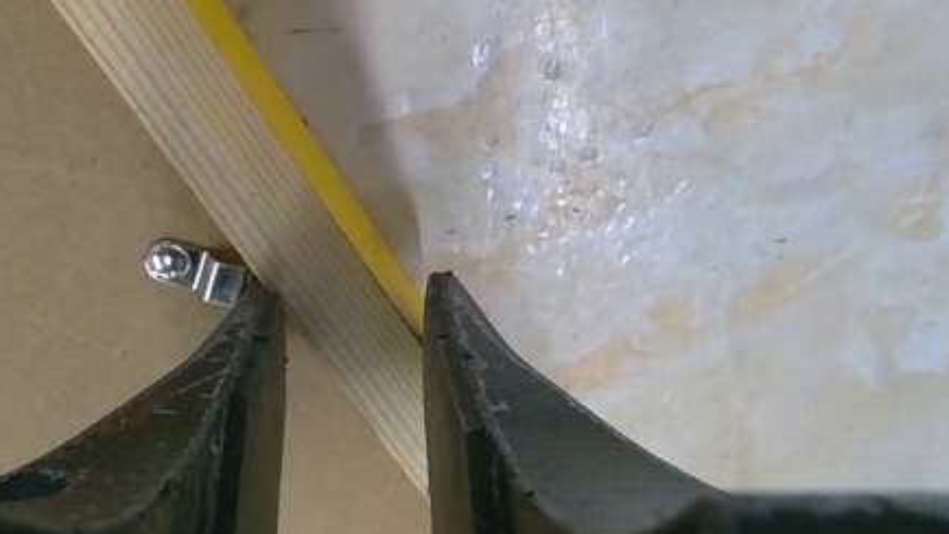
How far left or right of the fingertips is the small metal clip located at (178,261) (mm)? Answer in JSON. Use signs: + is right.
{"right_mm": -29}
